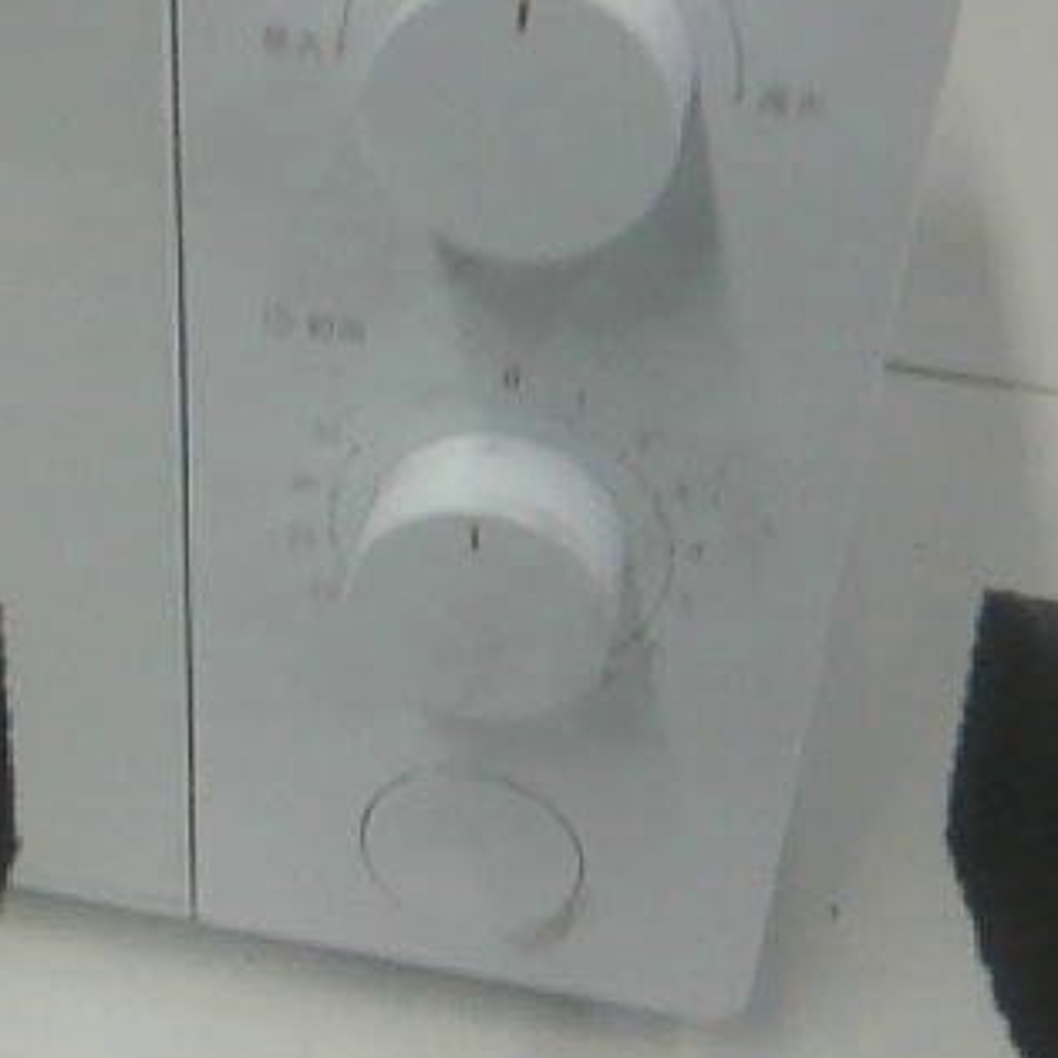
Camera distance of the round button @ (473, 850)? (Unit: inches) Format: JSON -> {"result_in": 10.6}
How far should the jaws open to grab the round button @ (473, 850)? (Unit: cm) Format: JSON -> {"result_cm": 3.7}
